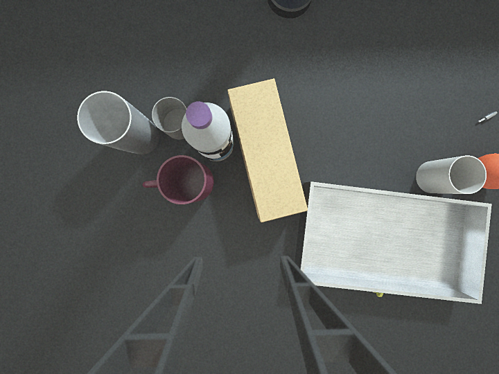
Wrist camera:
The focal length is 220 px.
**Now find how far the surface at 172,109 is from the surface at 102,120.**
0.12 m

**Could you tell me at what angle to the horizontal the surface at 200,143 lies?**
58°

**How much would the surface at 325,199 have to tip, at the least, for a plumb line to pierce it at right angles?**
0°

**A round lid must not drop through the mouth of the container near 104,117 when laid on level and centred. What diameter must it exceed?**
0.07 m

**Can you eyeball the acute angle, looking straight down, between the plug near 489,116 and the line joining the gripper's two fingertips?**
28°

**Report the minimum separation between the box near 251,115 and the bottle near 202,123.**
0.01 m

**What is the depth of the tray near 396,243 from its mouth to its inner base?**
0.04 m

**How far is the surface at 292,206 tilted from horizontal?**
0°

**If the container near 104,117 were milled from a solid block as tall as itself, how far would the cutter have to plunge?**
0.11 m

